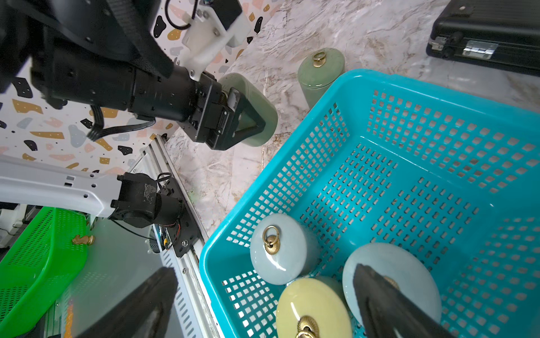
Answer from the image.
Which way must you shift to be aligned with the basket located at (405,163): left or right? right
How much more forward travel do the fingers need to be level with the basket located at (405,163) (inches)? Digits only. 7.9
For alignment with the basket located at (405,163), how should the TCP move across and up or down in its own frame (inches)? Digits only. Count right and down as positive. [8.3, 1.4]
